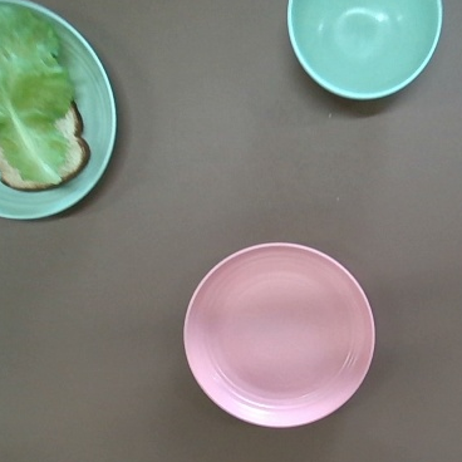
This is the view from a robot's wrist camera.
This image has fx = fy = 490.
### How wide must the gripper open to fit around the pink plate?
About 19.9 centimetres across.

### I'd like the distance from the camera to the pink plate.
Looks like 52.6 centimetres.

